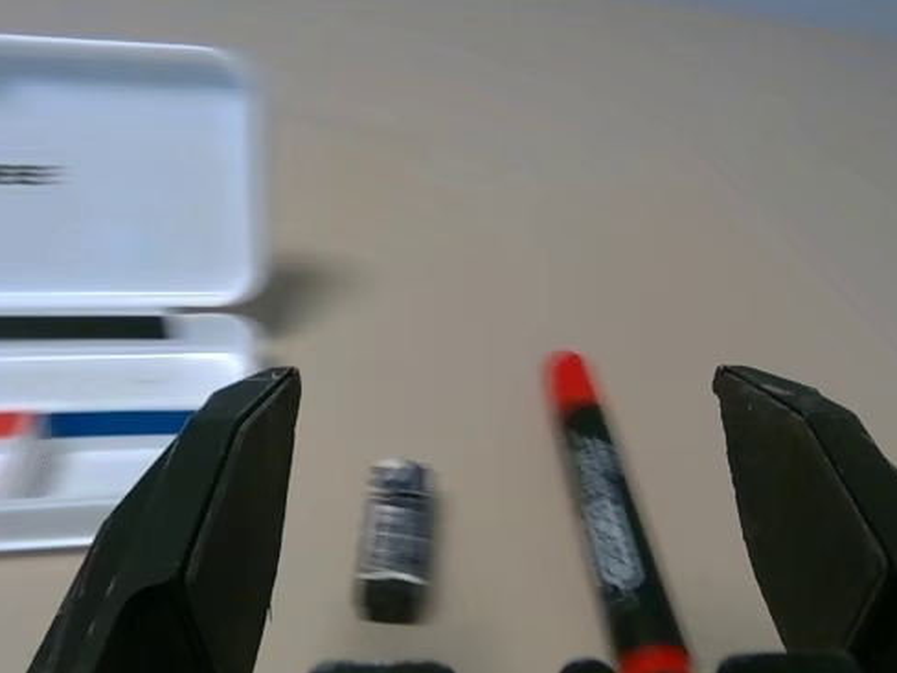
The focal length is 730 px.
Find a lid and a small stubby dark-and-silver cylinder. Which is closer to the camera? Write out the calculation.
Lid: at (61, 175), depth ≈ 24.4 cm
Small stubby dark-and-silver cylinder: at (399, 515), depth ≈ 20.3 cm
Compare the depths: 20.3 < 24.4
Closer to the camera: small stubby dark-and-silver cylinder
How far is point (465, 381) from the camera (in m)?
0.261
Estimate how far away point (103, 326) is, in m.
0.255
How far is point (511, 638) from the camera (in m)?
0.181
